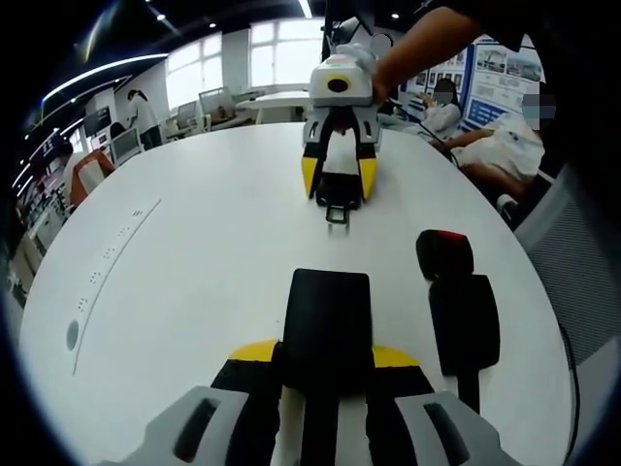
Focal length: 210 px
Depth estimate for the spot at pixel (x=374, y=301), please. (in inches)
about 5.9 in
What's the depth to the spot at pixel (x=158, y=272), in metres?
about 0.157 m
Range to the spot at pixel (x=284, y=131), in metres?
about 0.491 m
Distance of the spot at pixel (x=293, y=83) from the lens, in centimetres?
about 321.5 cm
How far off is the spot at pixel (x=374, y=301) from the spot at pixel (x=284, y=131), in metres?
about 0.519 m
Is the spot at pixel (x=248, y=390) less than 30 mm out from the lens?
no
